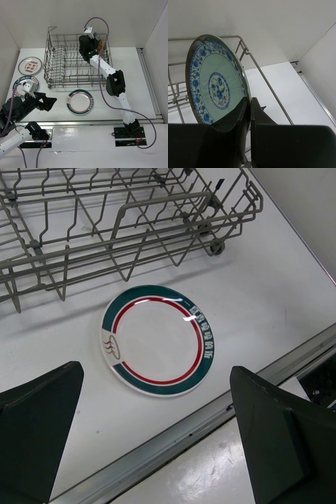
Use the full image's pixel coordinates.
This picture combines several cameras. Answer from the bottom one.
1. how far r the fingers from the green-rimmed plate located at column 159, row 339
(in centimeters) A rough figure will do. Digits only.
32
